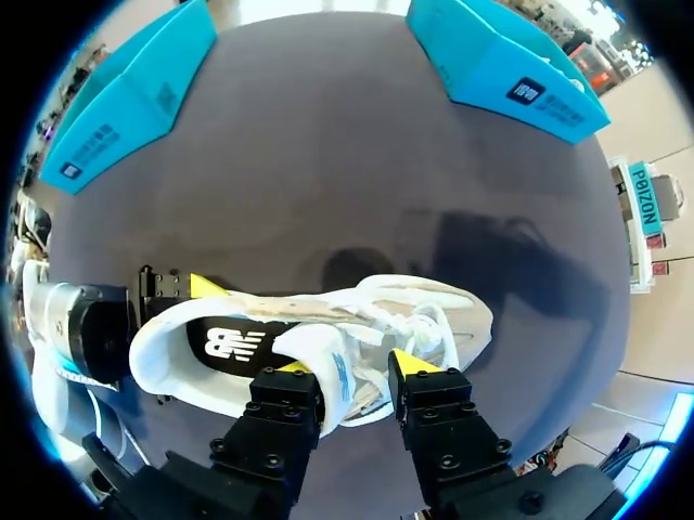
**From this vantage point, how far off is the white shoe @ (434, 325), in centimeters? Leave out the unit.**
12.8

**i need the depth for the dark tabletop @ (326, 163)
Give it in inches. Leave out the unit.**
8.7

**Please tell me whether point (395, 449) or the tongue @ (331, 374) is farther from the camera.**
point (395, 449)

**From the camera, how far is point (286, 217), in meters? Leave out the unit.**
0.212

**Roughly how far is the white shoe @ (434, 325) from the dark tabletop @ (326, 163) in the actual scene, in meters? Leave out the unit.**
0.188

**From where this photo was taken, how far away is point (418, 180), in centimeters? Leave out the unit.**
23.1

